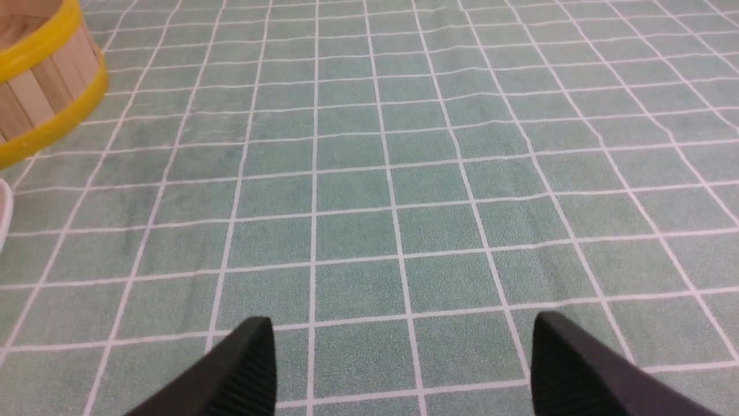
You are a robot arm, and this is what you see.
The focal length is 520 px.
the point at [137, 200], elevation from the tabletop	0.0 cm.
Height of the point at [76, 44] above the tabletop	4.7 cm.
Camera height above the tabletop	21.2 cm.
